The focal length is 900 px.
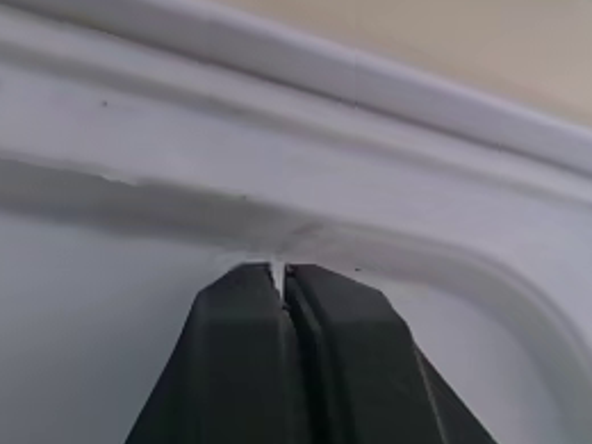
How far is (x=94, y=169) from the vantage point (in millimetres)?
93

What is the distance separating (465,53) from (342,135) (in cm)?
3.4

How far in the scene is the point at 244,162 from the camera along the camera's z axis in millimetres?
103

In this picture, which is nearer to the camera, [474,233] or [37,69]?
[37,69]

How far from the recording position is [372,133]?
0.115m

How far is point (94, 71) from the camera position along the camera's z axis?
3.70 inches

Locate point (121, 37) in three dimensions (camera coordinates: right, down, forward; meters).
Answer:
(-0.019, -0.020, 0.098)

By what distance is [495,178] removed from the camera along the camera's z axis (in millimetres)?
129

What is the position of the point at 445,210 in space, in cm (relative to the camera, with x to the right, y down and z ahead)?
(1.9, -0.2, 12.2)

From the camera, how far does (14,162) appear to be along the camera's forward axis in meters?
0.089

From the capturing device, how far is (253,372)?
72mm

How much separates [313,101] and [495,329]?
4.4 cm

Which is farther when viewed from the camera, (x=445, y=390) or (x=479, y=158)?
(x=479, y=158)

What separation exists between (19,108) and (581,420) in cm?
9.1

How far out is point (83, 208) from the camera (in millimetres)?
94

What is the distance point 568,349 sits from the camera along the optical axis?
0.133m

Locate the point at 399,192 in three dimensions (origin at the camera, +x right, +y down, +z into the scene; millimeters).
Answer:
(13, -4, 117)

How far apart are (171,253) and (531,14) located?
0.084m

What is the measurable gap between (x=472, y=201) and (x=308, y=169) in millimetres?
28

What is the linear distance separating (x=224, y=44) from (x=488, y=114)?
0.135 feet
